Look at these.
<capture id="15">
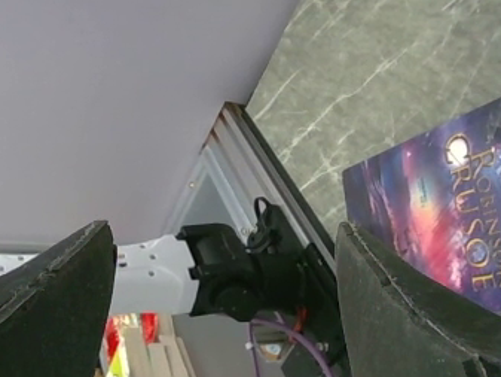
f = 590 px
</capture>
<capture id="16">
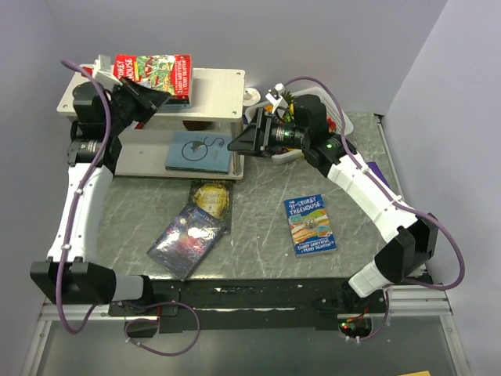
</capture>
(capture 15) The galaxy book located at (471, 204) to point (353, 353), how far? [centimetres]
35.2 cm
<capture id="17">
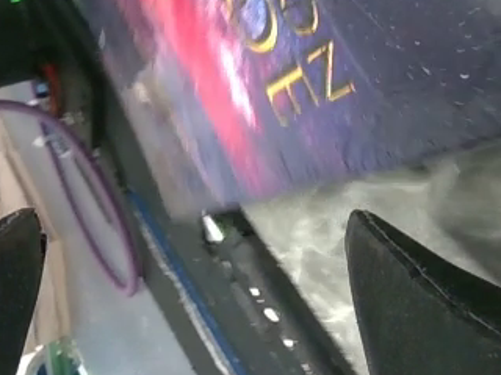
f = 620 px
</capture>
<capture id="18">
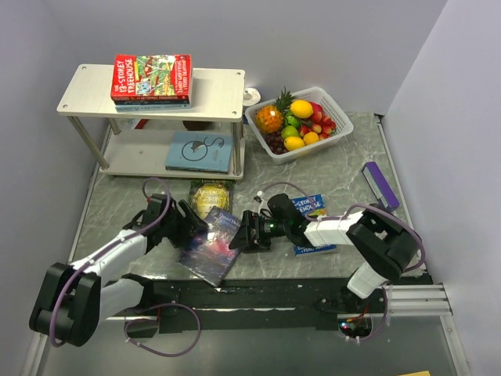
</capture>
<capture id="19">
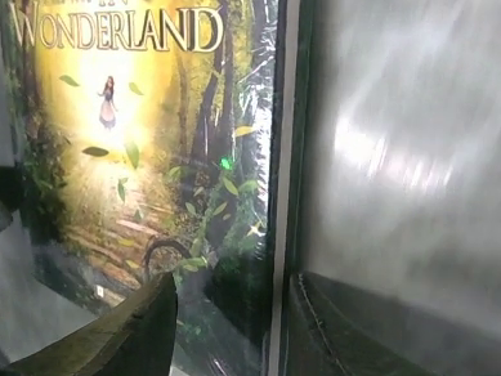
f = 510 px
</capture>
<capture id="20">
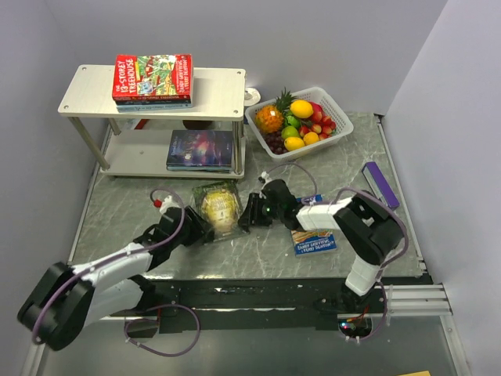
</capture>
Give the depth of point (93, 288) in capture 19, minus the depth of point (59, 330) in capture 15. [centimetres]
10.0 cm
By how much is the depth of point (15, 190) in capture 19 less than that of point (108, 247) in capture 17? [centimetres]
19.5 cm
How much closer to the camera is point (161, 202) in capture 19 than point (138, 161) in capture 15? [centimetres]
68.5 cm
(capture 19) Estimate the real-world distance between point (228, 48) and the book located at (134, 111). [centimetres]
4.4 cm
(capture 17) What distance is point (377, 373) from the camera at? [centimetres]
12.3 cm
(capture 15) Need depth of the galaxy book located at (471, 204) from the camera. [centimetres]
44.5 cm
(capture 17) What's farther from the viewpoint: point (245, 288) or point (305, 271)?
point (245, 288)
